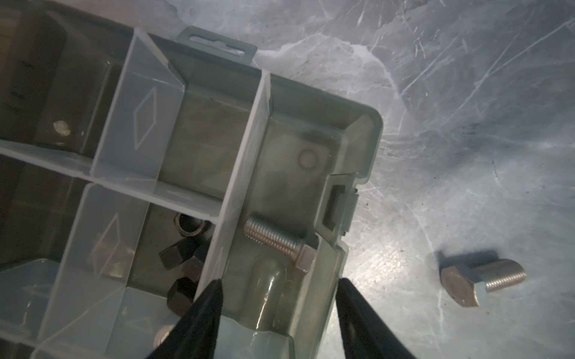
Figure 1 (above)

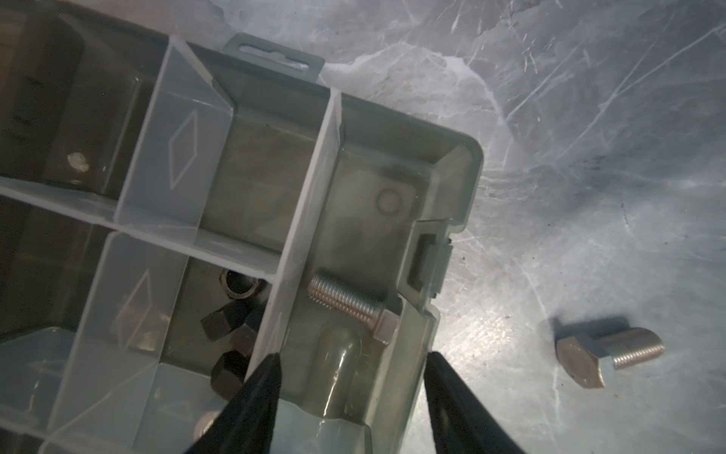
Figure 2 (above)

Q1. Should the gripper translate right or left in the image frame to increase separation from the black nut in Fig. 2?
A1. right

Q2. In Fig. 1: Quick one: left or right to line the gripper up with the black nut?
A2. left

